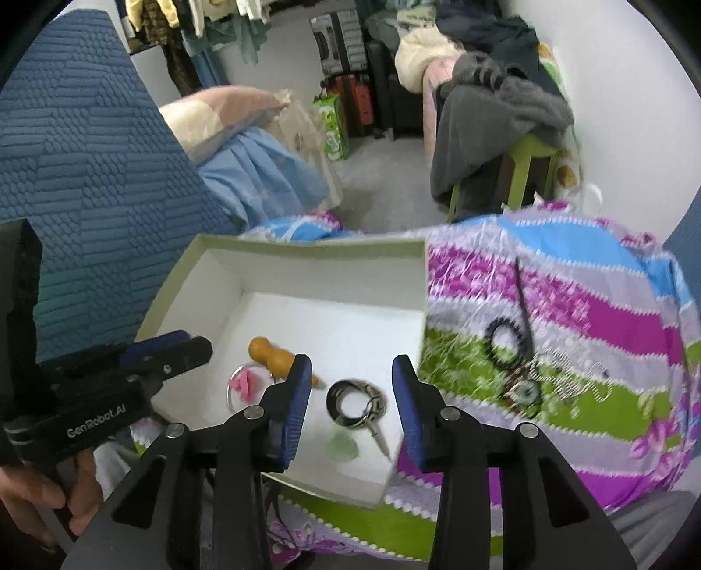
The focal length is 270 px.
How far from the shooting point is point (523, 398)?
0.196m

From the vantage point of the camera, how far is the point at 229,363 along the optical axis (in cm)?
28.5

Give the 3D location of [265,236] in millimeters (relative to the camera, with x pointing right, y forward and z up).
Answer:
(-108, 330, 72)

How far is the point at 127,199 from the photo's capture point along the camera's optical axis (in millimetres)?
210

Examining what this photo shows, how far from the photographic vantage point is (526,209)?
13.11 inches

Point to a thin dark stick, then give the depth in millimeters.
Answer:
(524,307), 250 millimeters

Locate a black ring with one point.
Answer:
(357, 404)

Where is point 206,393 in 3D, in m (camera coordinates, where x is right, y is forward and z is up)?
(-0.165, 0.265, -0.117)

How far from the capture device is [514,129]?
1.418ft

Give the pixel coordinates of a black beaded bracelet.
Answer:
(508, 342)

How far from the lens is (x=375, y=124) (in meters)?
1.377

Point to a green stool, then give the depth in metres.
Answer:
(519, 177), 0.540 metres

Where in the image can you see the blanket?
(592, 307)

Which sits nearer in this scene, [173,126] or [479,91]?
[173,126]

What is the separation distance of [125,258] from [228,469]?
28.3 centimetres

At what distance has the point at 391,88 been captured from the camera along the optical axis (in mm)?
1081

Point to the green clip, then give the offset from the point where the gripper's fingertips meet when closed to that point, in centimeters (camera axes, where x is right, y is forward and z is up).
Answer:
[344, 447], offset (-0.5, 8.5, -10.3)

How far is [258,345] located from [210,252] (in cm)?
12.1

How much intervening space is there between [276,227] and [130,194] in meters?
0.201

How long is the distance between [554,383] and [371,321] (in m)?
0.211

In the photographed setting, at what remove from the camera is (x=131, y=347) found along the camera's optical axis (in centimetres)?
13.6

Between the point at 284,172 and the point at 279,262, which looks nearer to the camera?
the point at 279,262

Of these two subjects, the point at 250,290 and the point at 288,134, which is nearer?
the point at 250,290
